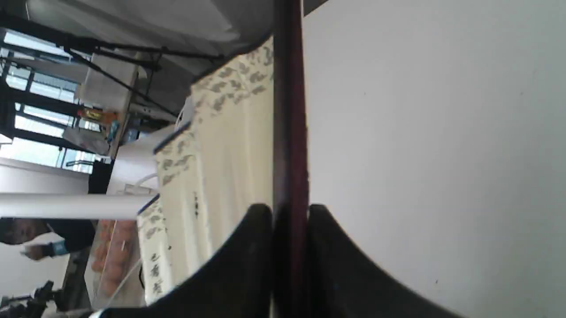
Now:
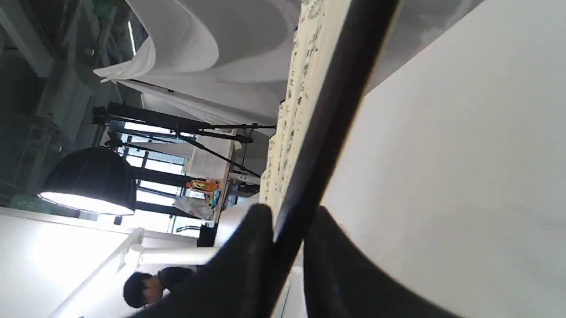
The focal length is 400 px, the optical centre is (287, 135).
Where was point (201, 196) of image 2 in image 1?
[97, 128]
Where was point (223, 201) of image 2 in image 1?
[122, 135]
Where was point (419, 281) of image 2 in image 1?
[395, 249]
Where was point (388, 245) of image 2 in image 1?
[346, 197]
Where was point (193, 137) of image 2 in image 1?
[88, 56]
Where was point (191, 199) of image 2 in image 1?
[84, 131]
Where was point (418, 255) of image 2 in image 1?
[396, 214]
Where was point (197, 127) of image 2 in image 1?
[93, 44]
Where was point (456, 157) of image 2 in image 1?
[474, 82]
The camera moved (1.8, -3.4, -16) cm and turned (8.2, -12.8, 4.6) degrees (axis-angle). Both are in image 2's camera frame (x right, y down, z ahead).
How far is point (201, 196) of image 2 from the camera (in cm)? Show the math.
Match in image 1: (97, 128)
Lens distortion: small
With the camera's turn undone = (97, 128) rotated by (-8.2, 12.8, -4.6) degrees = (199, 195)
Shift in x = 199 - 201 = -2 px, too small to triangulate
Depth ≈ 292.7 cm
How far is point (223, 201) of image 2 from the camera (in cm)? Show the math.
Match in image 1: (122, 135)
Lens distortion: small
With the camera's turn undone = (122, 135) rotated by (-8.2, 12.8, -4.6) degrees = (221, 200)
Shift in x = 221 - 223 = -2 px, too small to triangulate
Depth ≈ 269.0 cm
